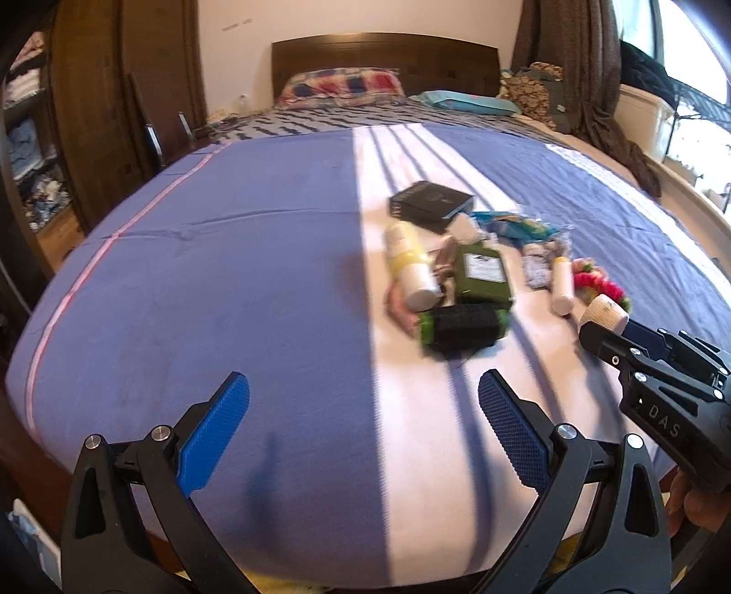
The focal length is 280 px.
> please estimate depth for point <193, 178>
Approx. 46.5 centimetres
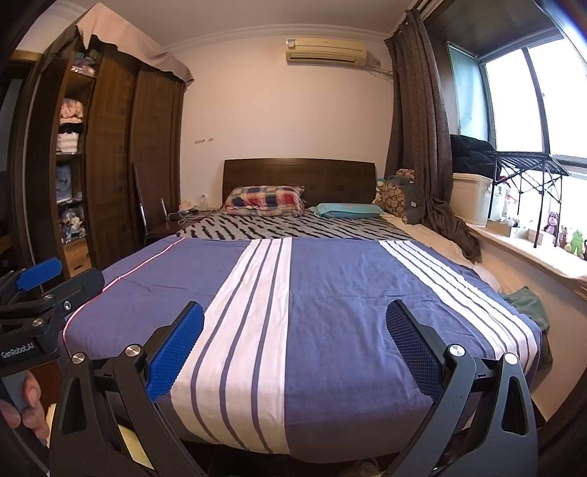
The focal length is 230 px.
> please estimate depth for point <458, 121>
Approx. 130.0 centimetres
